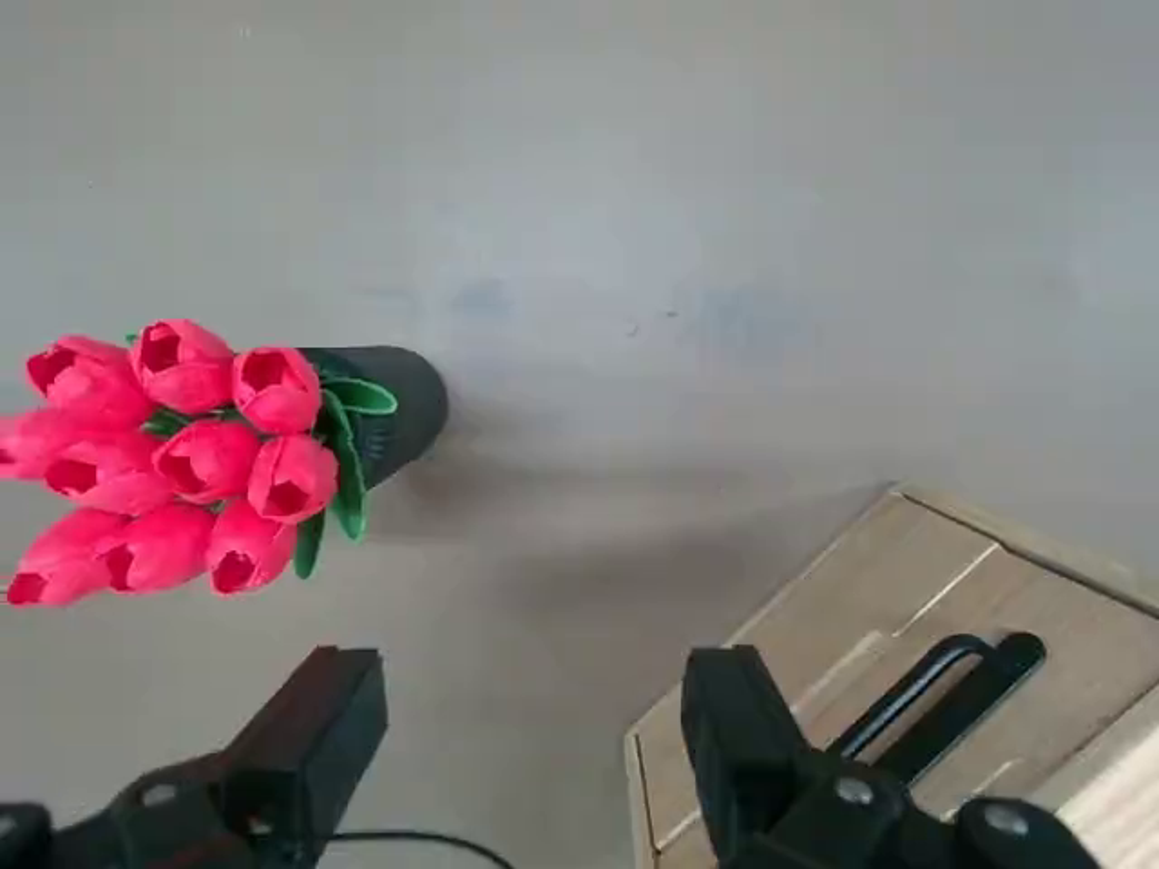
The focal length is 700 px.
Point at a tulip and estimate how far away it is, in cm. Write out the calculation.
Pixel: (183, 362)
Edges: (181, 319), (181, 411)
Size in pixels = 411 − 319 = 92 px
Real size ≈ 3.4 cm
Distance = focal length × real size / size in pixels = 700 × 3.4 / 92 = 25.9 cm
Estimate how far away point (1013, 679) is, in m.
0.348
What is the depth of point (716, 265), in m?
0.574
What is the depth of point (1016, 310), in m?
0.580
